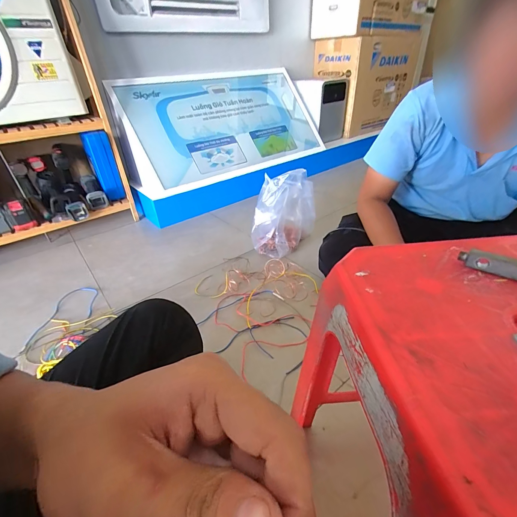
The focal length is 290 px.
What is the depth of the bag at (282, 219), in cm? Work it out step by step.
Endpoints: (293, 170), (278, 258)
Real size ≈ 33.5 cm
Size in the image = √((293 − 278)² + (258 − 170)²) = 89 px
Distance = focal length × real size / size in the image = 290 × 33.5 / 89 = 109.2 cm
